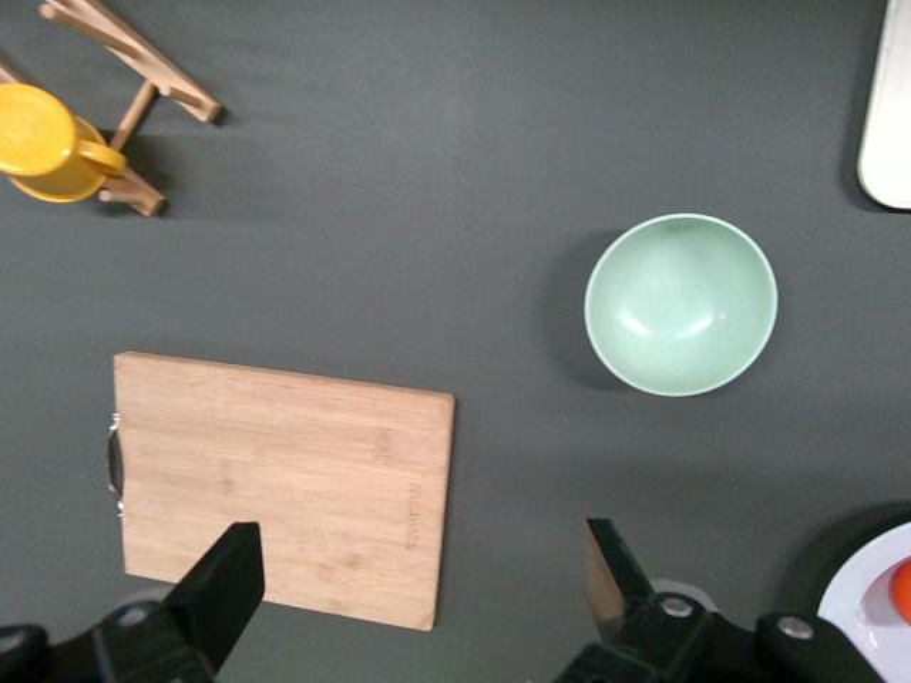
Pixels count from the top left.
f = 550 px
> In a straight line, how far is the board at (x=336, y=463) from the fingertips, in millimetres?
Approximately 369 millimetres.
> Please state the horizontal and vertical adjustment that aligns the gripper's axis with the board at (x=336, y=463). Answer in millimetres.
Left: 105 millimetres / down: 76 millimetres.
